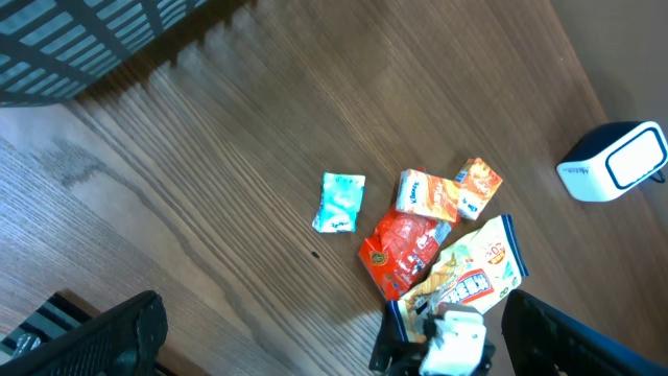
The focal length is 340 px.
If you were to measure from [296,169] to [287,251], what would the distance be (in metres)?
0.10

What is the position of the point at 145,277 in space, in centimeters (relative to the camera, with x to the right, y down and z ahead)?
(-20.8, 9.7, 37.1)

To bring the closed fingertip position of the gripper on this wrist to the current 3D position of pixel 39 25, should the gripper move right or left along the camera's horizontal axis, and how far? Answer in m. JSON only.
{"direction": "left", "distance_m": 0.149}

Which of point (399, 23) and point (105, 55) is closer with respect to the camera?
point (105, 55)

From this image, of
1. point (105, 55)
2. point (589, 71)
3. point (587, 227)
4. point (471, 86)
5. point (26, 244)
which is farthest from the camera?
point (587, 227)

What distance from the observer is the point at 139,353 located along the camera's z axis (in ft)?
0.28

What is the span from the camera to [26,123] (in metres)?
0.32

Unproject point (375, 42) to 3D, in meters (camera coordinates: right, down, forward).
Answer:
(0.051, -0.185, 0.426)

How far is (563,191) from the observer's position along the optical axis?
1.858 feet

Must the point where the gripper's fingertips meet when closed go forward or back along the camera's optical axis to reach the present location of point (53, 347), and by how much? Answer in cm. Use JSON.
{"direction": "back", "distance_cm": 3.2}

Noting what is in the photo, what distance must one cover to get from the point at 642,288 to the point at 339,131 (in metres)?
0.71

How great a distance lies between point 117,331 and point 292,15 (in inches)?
15.38

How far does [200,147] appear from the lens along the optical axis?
1.226ft

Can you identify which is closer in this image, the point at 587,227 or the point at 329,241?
the point at 329,241

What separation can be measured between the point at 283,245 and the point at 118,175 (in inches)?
7.66

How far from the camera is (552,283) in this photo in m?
0.58

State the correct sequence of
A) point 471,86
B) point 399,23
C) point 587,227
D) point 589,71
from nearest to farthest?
point 399,23 → point 471,86 → point 589,71 → point 587,227

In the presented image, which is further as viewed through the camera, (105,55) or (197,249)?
(197,249)

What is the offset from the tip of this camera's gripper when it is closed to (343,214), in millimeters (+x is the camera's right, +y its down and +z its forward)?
(12, -4, 302)

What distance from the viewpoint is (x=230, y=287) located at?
1.321 feet

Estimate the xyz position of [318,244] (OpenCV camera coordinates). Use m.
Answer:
(-0.020, 0.071, 0.433)

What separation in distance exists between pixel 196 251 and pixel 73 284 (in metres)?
0.12

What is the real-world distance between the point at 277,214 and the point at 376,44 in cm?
24.7

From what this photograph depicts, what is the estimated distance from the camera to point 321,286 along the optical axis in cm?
44.1

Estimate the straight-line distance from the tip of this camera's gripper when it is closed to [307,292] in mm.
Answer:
356

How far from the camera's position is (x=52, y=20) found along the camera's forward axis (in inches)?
6.99

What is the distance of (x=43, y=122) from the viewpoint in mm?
324
